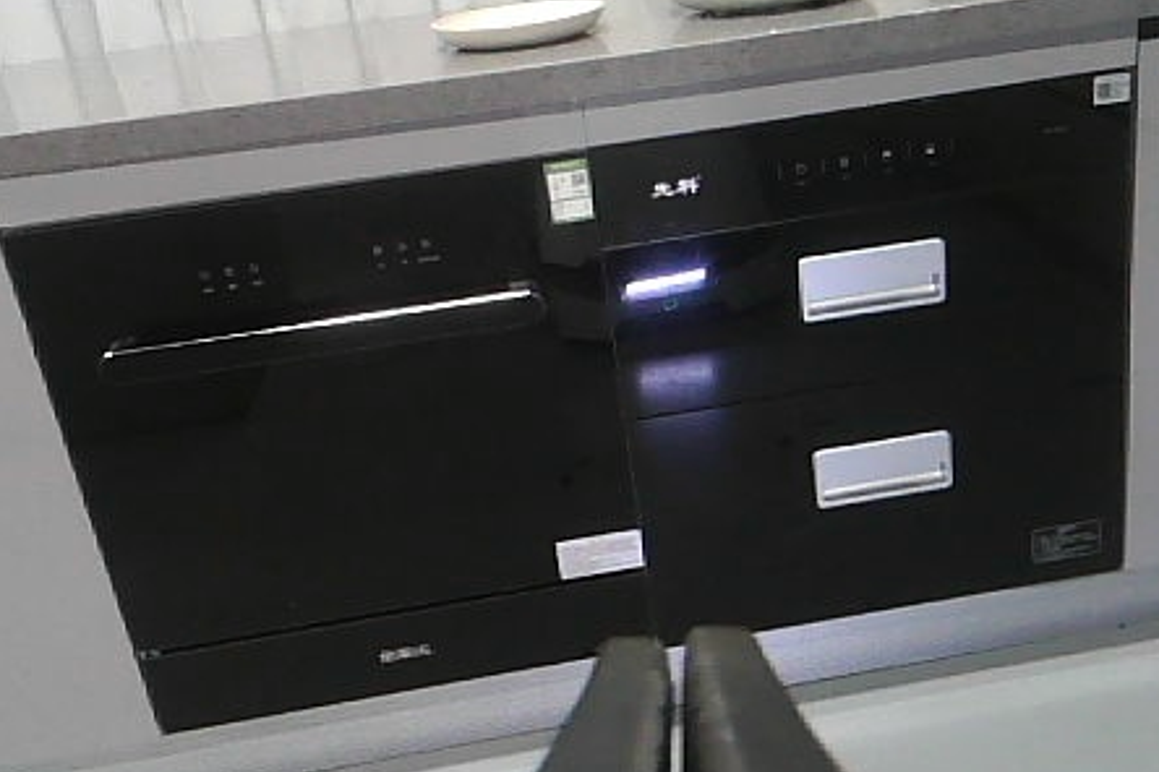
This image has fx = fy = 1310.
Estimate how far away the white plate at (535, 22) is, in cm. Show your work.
Real size: about 17.0 cm
Edge pixels: (440, 35), (598, 14)
Apparent size = sqrt((598 - 440)^2 + (35 - 14)^2) = 159 px
Depth = focal length * real size / apparent size = 1310 * 17.0 / 159 = 140.1 cm
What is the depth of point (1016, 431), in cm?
153.4
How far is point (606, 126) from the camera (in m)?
1.324
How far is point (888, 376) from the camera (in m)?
1.481
